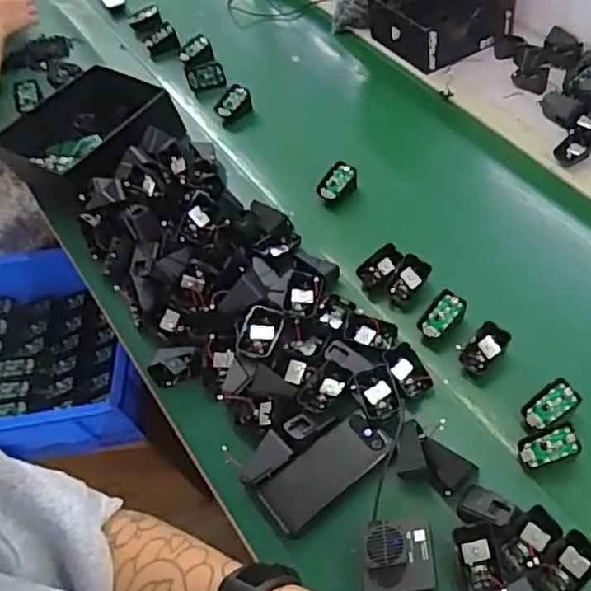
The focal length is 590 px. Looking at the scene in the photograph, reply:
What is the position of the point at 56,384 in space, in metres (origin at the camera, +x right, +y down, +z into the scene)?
(-0.430, 0.178, 1.271)

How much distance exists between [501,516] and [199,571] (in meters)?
0.36

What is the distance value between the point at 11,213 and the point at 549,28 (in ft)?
4.04

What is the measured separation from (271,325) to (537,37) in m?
0.91

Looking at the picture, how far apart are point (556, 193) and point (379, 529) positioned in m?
0.62

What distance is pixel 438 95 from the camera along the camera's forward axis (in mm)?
1144

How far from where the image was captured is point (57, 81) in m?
1.32

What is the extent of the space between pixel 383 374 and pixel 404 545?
0.22 meters

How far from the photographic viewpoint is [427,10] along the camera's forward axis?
1167 mm

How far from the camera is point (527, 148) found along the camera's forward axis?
1.00 m

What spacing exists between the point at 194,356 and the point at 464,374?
1.170 feet

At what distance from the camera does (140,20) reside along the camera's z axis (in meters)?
1.45

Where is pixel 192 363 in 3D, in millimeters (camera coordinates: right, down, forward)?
(-124, 95, 843)

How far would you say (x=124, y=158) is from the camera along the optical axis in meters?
1.02

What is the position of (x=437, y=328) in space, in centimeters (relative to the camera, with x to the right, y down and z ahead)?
(19.5, 4.6, 77.9)

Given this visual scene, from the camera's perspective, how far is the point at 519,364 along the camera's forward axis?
736 millimetres

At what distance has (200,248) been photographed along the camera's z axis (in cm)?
92.1

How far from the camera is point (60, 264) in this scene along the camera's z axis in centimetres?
135.4
